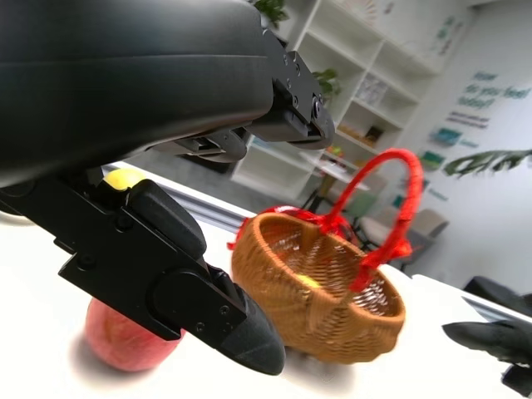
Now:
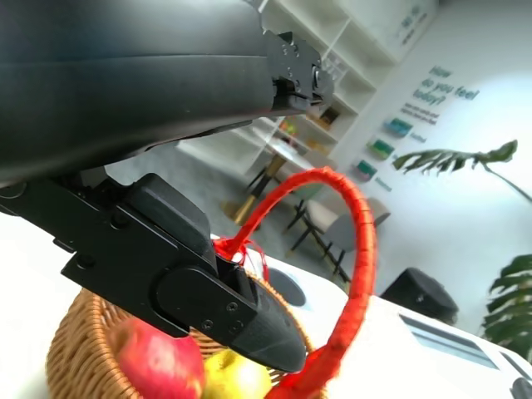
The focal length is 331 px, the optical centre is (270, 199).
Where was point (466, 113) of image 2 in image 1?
[519, 113]
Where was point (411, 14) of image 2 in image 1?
[446, 25]
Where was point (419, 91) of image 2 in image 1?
[465, 98]
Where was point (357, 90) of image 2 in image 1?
[399, 105]
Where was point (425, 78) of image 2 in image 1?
[469, 84]
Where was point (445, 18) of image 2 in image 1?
[483, 23]
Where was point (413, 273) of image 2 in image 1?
[482, 282]
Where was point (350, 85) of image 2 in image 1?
[391, 101]
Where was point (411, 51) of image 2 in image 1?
[450, 61]
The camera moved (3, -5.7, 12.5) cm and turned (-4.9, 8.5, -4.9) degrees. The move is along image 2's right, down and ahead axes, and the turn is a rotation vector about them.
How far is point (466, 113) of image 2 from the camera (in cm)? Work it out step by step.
Match in image 1: (519, 113)
Lens distortion: small
Corrected for the turn = (519, 113) rotated by (4.9, -8.5, 4.9) degrees = (461, 110)
Parallax in x = 461 − 466 = -5 px, too small to triangulate
Estimated depth ≈ 267.0 cm
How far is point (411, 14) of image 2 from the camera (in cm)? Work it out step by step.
Match in image 1: (446, 25)
Lens distortion: small
Corrected for the turn = (446, 25) rotated by (4.9, -8.5, 4.9) degrees = (408, 14)
Parallax in x = 408 − 411 = -3 px, too small to triangulate
Estimated depth ≈ 329.7 cm
